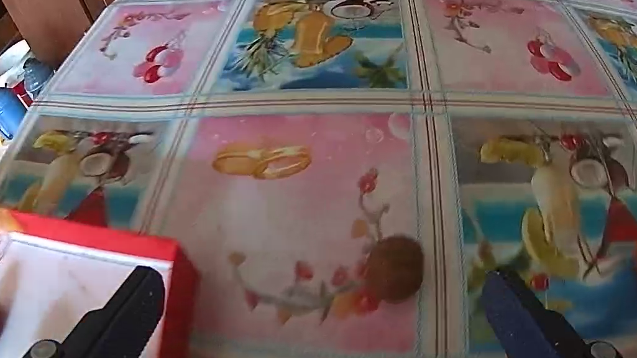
The real width of the brown round fruit at pixel [393, 273] is roughly 2 cm.
As far as I can tell, the brown round fruit at pixel [393, 273] is 14 cm from the camera.
Looking through the camera, the red-rimmed white tray at pixel [38, 270] is about 16 cm away.
Straight-line distance, the red-rimmed white tray at pixel [38, 270] to the brown round fruit at pixel [393, 273]: 18 cm.
